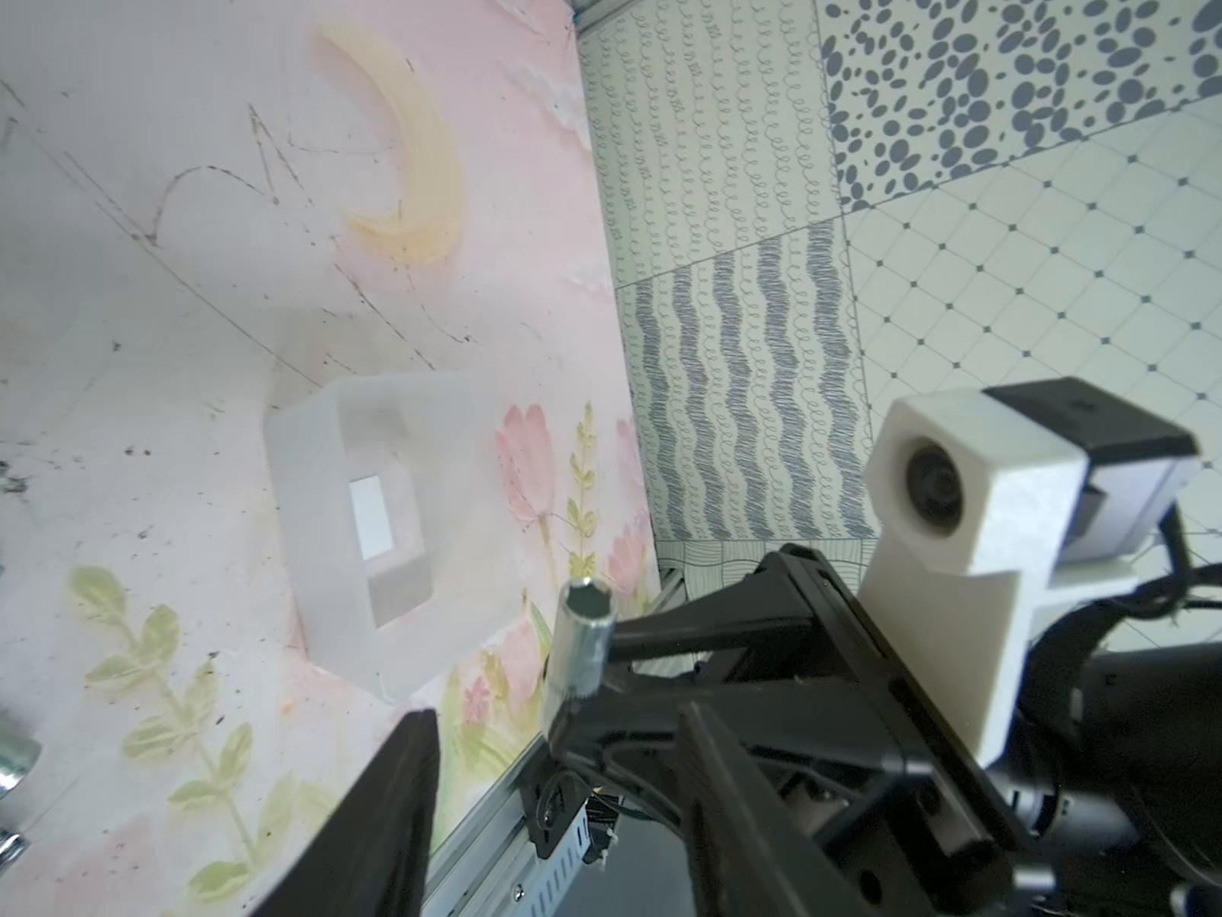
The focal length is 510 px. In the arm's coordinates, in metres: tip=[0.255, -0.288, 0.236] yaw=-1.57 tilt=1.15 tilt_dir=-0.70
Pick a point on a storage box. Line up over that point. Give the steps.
Storage box: at (310, 476)
Spot straight below the gripper: (123, 673)
Offset right in the picture ≈ 0.041 m
Offset up in the picture ≈ 0.081 m
Picture right, in the arm's axes = (cos(yaw), sin(yaw)) = (cos(-1.57), sin(-1.57)) = (0.001, -1.000)
Picture up, in the arm's axes = (-sin(yaw), cos(yaw)) = (1.000, 0.001)
Move = offset right × picture right + offset up × picture up = 0.041 × (0.001, -1.000) + 0.081 × (1.000, 0.001) = (0.081, -0.041) m
Target = tip + move = (0.255, -0.288) + (0.081, -0.041) = (0.336, -0.329) m
Length of the move = √(0.081² + (-0.041)²) = 0.091 m
Lined up already (within 0.02 m)? 0.091 ≥ 0.02, so no
